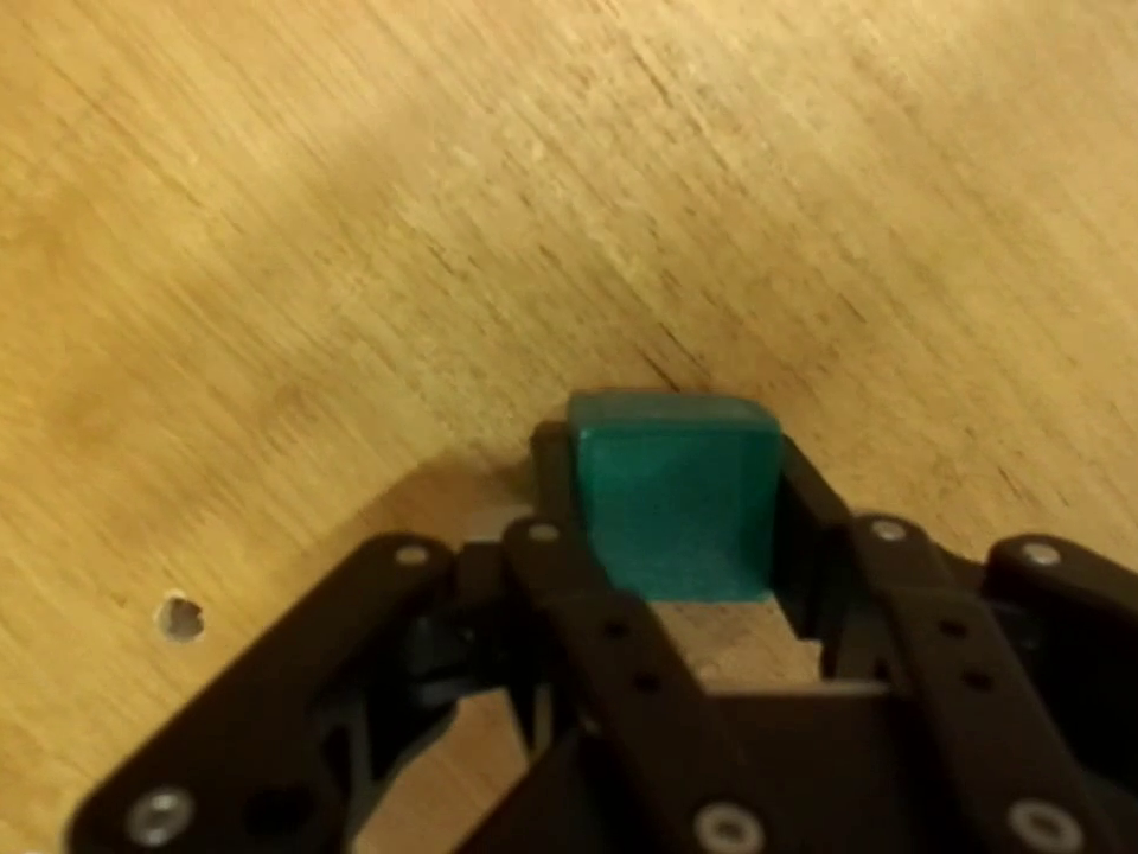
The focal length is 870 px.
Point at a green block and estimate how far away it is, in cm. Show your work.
Location: (676, 452)
Edges: (675, 394), (675, 599)
Size in the image = 599 - 394 = 205 px
Real size: about 3.7 cm
Depth = focal length * real size / size in the image = 870 * 3.7 / 205 = 15.7 cm
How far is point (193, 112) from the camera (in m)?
0.165
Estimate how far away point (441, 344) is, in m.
0.174
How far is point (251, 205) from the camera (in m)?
0.169
